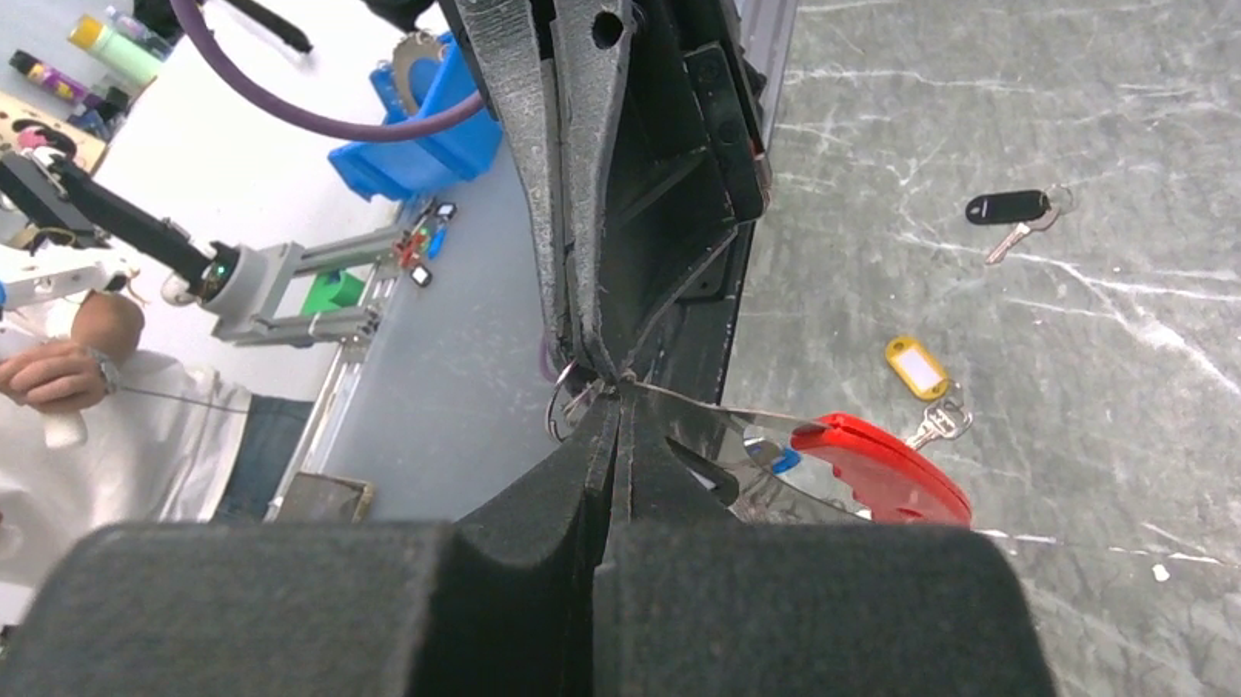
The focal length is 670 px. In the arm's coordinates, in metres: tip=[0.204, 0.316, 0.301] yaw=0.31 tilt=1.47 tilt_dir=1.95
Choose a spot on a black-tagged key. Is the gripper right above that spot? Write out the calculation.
Black-tagged key: pixel (1003, 208)
Where the gripper would land: (623, 408)
Gap right in the picture ≈ 0.096 m
Gap up in the picture ≈ 0.232 m
Picture right, in the arm's axes = (cos(yaw), sin(yaw)) = (cos(0.31), sin(0.31)) = (0.952, 0.305)
Picture up, in the arm's axes = (-sin(yaw), cos(yaw)) = (-0.305, 0.952)
Move = gap right × picture right + gap up × picture up = 0.096 × (0.952, 0.305) + 0.232 × (-0.305, 0.952) = (0.021, 0.250) m
New position = tip + move = (0.204, 0.316) + (0.021, 0.250) = (0.225, 0.566) m
Distance to move = √(0.021² + 0.250²) = 0.251 m
Lined up (within 0.02 m)? 0.251 ≥ 0.02, so no
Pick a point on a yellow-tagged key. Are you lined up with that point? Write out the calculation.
Yellow-tagged key: pixel (916, 366)
Where the gripper would land: (623, 408)
Gap right in the picture ≈ 0.020 m
Gap up in the picture ≈ 0.138 m
Picture right, in the arm's axes = (cos(yaw), sin(yaw)) = (cos(0.31), sin(0.31)) = (0.952, 0.305)
Picture up, in the arm's axes = (-sin(yaw), cos(yaw)) = (-0.305, 0.952)
Move = gap right × picture right + gap up × picture up = 0.020 × (0.952, 0.305) + 0.138 × (-0.305, 0.952) = (-0.023, 0.137) m
New position = tip + move = (0.204, 0.316) + (-0.023, 0.137) = (0.181, 0.453) m
Distance to move = √((-0.023)² + 0.137²) = 0.139 m
Lined up (within 0.02 m)? 0.139 ≥ 0.02, so no
